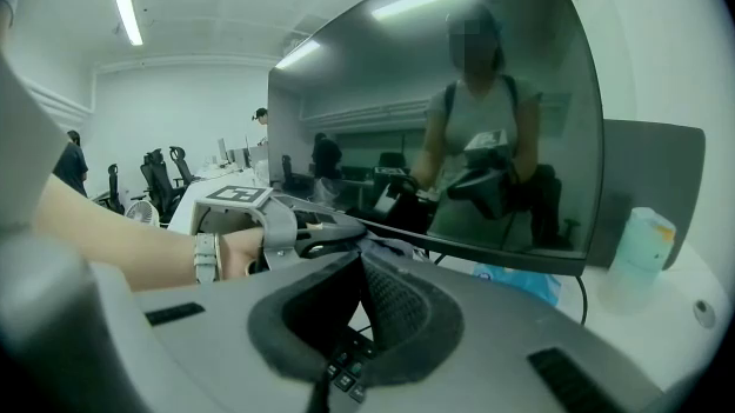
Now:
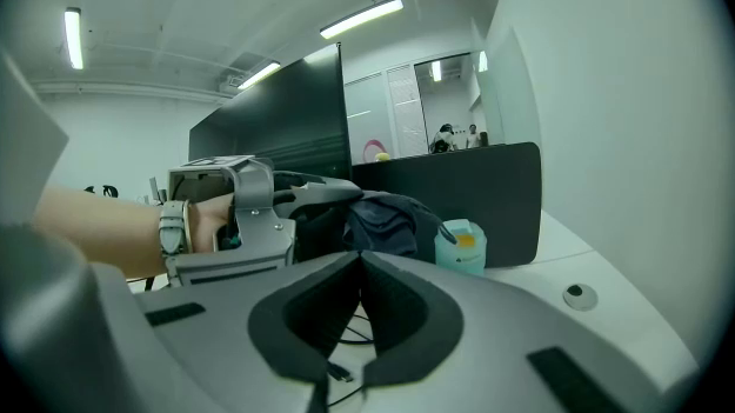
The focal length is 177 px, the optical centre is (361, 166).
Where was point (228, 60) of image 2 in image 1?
[292, 23]
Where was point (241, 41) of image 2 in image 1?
[305, 3]
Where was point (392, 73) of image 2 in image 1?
hidden
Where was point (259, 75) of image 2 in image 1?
hidden
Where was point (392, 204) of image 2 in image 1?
moved
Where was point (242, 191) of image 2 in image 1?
moved
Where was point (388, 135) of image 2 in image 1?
hidden
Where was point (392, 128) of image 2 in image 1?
hidden
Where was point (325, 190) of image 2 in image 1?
moved
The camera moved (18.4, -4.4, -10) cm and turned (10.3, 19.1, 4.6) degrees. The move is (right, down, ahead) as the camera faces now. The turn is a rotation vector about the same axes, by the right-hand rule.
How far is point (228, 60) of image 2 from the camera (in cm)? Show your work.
Same point in image 1: (292, 23)
Lens distortion: too large to triangulate
Depth ≈ 285.9 cm
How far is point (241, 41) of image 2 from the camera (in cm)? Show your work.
Same point in image 1: (305, 3)
Lens distortion: too large to triangulate
Depth ≈ 250.0 cm
